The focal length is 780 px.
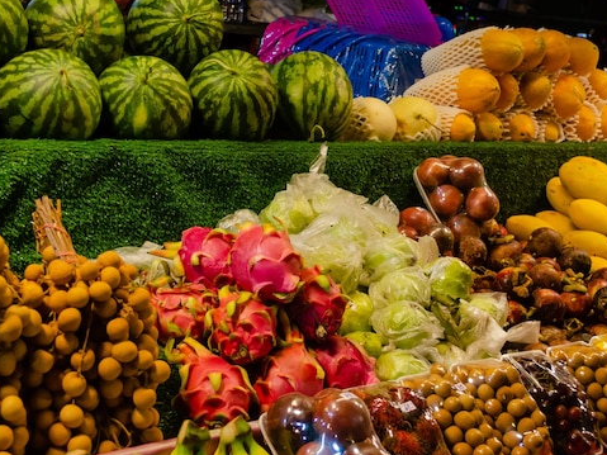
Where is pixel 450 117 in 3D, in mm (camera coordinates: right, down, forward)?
(609, -457, 3235)

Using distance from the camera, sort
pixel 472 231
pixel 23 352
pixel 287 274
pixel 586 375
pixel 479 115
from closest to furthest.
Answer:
pixel 23 352, pixel 287 274, pixel 586 375, pixel 472 231, pixel 479 115

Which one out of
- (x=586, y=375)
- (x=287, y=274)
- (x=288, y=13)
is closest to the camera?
(x=287, y=274)

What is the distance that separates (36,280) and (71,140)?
0.92 m

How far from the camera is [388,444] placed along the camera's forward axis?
4.99 feet

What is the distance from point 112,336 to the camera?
4.10ft

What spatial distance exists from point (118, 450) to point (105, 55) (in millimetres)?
1410

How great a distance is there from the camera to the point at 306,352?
164 centimetres

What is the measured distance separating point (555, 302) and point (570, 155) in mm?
1419

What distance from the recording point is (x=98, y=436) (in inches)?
52.0

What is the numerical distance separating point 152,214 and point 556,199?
6.28 feet

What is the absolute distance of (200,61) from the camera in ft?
8.32

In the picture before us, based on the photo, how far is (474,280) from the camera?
8.20 feet

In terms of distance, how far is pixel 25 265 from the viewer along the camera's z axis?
198cm

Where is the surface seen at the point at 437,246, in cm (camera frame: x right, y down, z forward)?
(44, 6, 253)

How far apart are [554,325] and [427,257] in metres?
0.43

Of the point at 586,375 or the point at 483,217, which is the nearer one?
the point at 586,375

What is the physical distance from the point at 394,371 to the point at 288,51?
2.49 metres

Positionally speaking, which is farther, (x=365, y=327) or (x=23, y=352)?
(x=365, y=327)

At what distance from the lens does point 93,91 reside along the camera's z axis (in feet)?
6.97

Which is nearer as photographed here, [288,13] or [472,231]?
[472,231]

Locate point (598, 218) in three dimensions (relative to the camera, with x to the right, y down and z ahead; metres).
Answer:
(1.18, -0.04, 3.12)

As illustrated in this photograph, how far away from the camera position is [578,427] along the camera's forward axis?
187 centimetres
